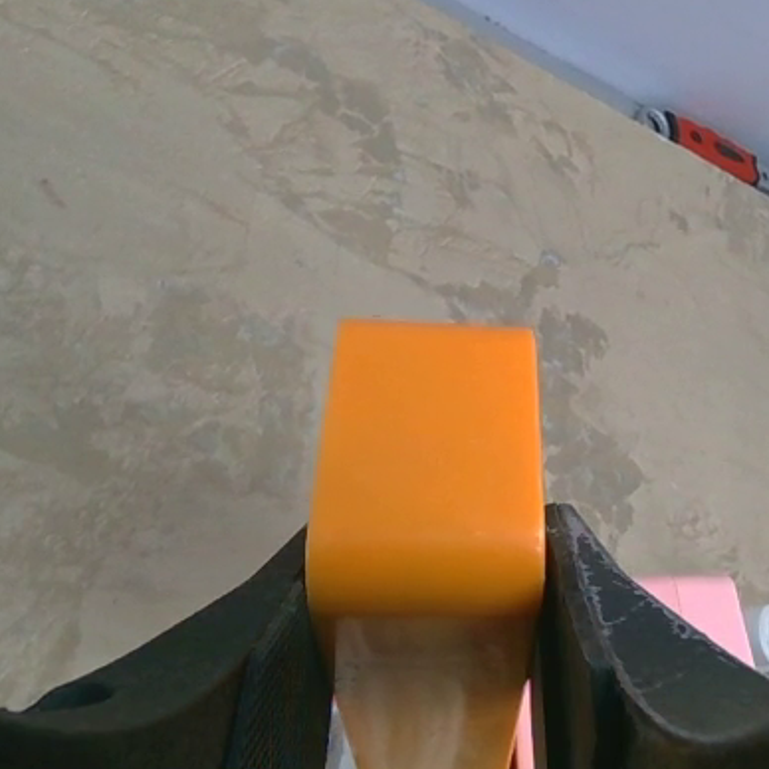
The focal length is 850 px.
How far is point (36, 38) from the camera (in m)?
0.33
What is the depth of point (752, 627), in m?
0.47
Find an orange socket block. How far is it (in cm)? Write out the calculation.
Location: (429, 474)
Edges: (308, 579), (542, 579)
Size in the image = 542 - 308 = 234 px
True size: about 3.0 cm
Distance from the camera = focal length * true size / size in the image = 850 * 3.0 / 234 = 10.9 cm
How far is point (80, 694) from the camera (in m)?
0.08
